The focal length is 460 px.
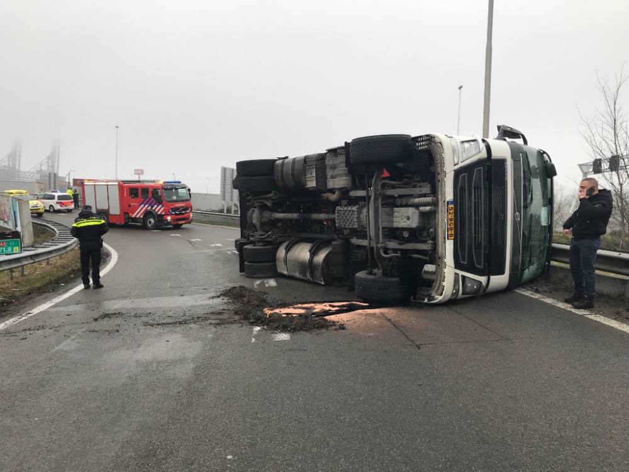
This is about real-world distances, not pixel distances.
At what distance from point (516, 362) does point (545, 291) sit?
3.12 meters

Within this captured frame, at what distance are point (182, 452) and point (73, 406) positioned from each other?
1.20 meters

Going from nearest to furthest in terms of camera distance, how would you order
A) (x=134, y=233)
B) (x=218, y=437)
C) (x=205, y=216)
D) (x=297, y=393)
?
1. (x=218, y=437)
2. (x=297, y=393)
3. (x=134, y=233)
4. (x=205, y=216)

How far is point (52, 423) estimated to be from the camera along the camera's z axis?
3.12 meters

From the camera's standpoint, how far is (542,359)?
4043mm

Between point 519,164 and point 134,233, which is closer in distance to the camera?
point 519,164

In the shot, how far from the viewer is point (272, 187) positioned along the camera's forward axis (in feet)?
29.4

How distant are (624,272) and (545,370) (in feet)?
10.1

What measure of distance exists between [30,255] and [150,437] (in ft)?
27.6

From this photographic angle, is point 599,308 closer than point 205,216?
Yes

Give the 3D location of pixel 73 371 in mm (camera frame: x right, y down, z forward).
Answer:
(-2144, 1208, 4098)

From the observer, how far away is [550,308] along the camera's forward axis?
573 cm

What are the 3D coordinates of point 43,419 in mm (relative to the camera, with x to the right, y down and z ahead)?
(-1879, 1269, 3184)

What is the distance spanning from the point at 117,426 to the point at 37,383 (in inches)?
49.9

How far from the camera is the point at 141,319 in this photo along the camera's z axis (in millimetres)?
6000

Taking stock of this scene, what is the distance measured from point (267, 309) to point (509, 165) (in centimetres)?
369

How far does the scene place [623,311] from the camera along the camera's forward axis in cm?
537

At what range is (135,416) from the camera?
319cm

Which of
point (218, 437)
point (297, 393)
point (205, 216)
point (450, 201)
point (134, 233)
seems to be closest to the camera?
point (218, 437)

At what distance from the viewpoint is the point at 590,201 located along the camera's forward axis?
5637mm

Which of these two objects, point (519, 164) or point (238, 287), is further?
point (238, 287)

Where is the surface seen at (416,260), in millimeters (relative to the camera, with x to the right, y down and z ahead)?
(1388, 337, 6246)

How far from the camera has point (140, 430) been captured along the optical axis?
118 inches
